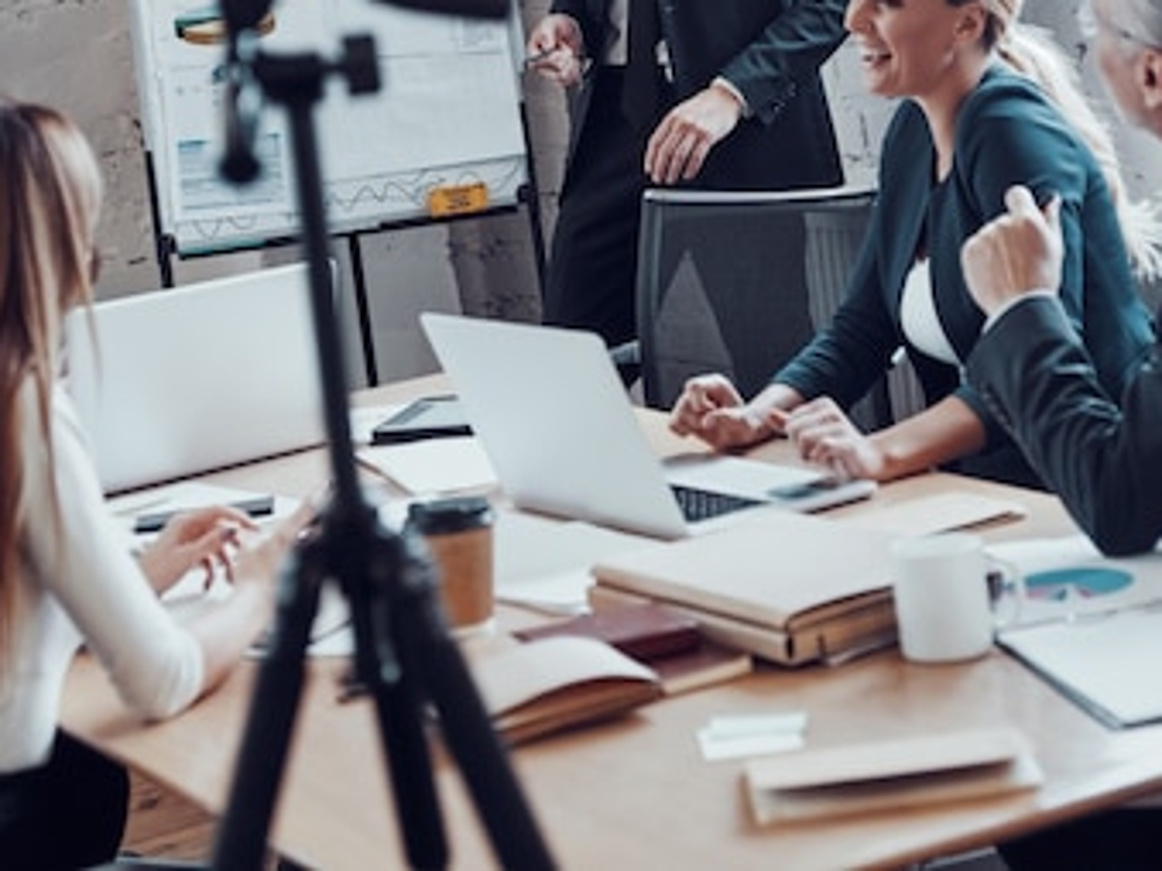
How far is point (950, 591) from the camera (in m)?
1.917
